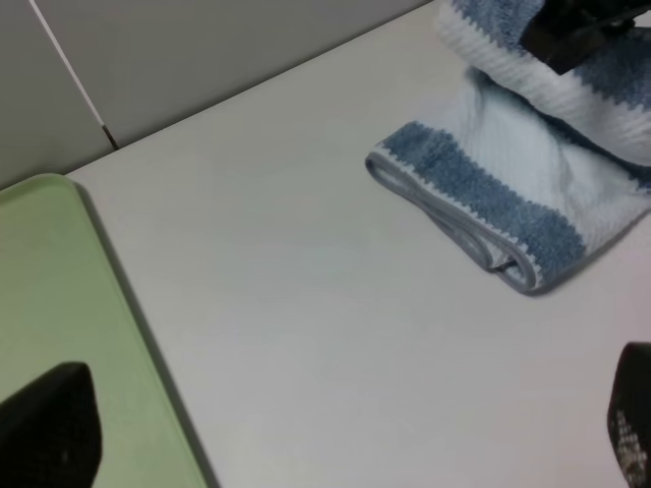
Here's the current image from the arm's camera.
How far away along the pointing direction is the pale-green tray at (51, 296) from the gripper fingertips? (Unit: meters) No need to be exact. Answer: roughly 0.35 m
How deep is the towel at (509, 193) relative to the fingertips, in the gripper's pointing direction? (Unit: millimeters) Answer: roughly 350 mm
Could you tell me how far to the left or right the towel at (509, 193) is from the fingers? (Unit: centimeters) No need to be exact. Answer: right by 13 cm
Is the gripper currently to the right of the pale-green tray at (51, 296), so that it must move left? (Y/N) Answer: Y
